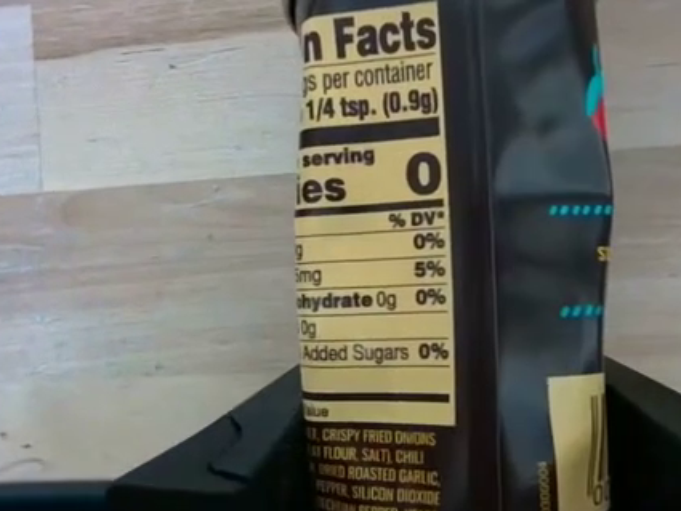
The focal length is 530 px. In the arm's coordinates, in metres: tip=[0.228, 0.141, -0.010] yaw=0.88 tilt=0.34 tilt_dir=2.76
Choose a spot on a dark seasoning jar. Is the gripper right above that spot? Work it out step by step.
Dark seasoning jar: pixel (452, 273)
Going straight down, the gripper lands at: (459, 374)
Gap right in the picture ≈ -0.001 m
Gap up in the picture ≈ 0.022 m
Picture right, in the arm's axes = (cos(yaw), sin(yaw)) = (cos(0.88), sin(0.88)) = (0.637, 0.771)
Picture up, in the arm's axes = (-sin(yaw), cos(yaw)) = (-0.771, 0.637)
Move = gap right × picture right + gap up × picture up = -0.001 × (0.637, 0.771) + 0.022 × (-0.771, 0.637) = (-0.018, 0.013) m
Target = tip + move = (0.228, 0.141) + (-0.018, 0.013) = (0.210, 0.154) m
Length of the move = √((-0.018)² + 0.013²) = 0.022 m
Lined up (within 0.02 m)? 0.022 ≥ 0.02, so no
